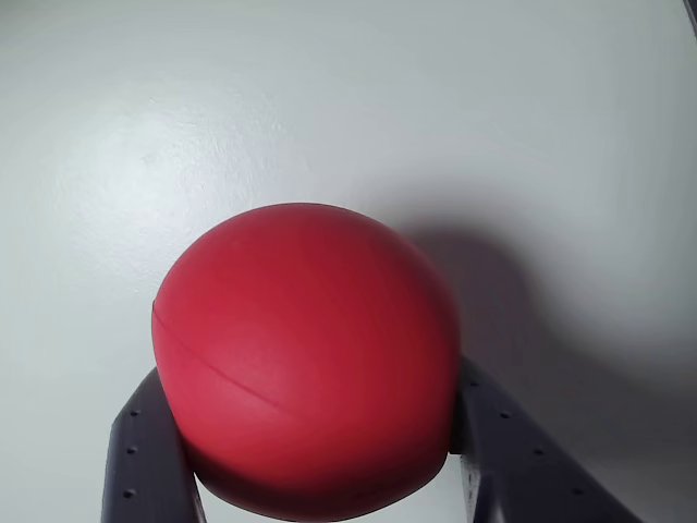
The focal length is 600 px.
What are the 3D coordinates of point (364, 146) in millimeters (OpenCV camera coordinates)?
(-9, -36, 190)

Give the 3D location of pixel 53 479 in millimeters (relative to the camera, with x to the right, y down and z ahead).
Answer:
(-148, 97, 203)

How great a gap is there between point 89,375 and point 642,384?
0.677 feet

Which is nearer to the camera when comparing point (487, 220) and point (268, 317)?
point (268, 317)

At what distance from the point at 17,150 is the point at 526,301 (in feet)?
0.677

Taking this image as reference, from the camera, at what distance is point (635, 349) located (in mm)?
191

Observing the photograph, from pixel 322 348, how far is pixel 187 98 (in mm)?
133

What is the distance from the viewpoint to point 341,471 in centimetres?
9.7

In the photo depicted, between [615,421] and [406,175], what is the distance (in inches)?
4.49

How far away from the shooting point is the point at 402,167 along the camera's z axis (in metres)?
0.191

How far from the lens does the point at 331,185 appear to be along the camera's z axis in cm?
19.2

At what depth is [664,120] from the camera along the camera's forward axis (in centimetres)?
17.6

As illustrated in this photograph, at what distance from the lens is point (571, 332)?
0.193 m

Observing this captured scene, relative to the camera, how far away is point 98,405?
20.1 centimetres

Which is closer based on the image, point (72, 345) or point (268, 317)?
point (268, 317)

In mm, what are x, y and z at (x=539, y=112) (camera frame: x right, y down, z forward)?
(48, -47, 186)

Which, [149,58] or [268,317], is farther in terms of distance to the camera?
[149,58]

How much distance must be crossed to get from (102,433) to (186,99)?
0.133 meters

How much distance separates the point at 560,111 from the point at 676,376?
0.334 ft

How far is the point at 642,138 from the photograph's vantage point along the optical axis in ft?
0.591

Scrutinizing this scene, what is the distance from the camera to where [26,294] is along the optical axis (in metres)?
0.198
